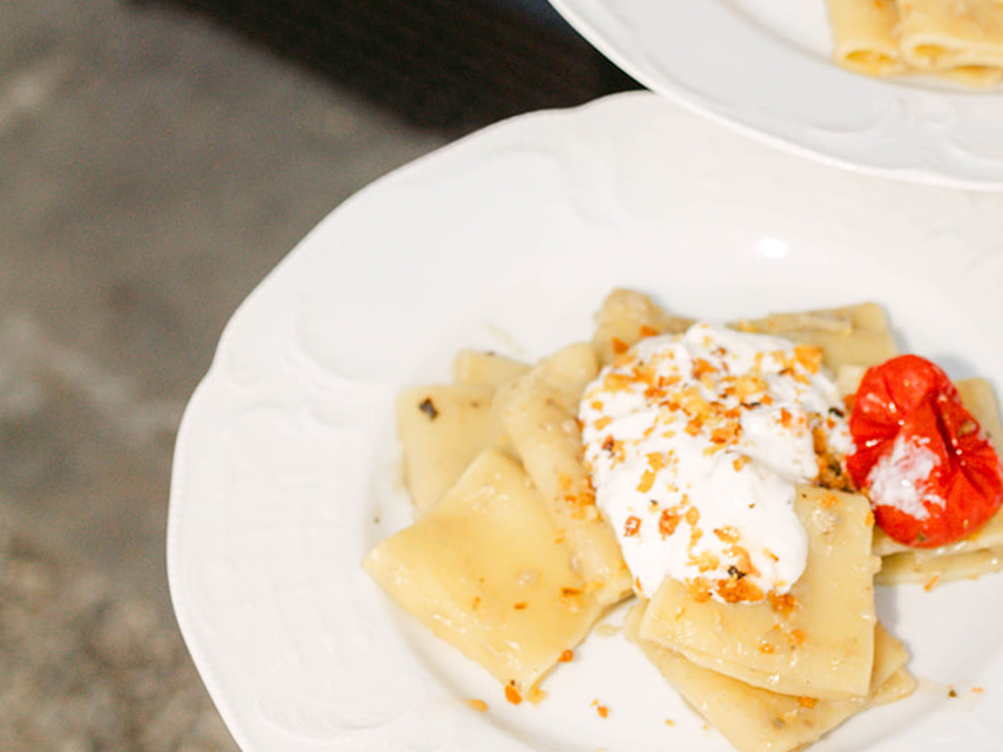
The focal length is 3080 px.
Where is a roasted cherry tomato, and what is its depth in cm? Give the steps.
Pixel: (922, 454)
Edges: (883, 364), (959, 539)
Size in the image = √((959 − 883)² + (539 − 364)²) = 191 px
True size ≈ 5.4 cm
Distance = focal length × true size / size in the image = 3080 × 5.4 / 191 = 87.1 cm
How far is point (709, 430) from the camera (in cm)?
88.5
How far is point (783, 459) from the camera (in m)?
0.891
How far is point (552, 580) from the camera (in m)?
0.874
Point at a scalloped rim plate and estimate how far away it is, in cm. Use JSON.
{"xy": [611, 729], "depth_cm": 85.8}
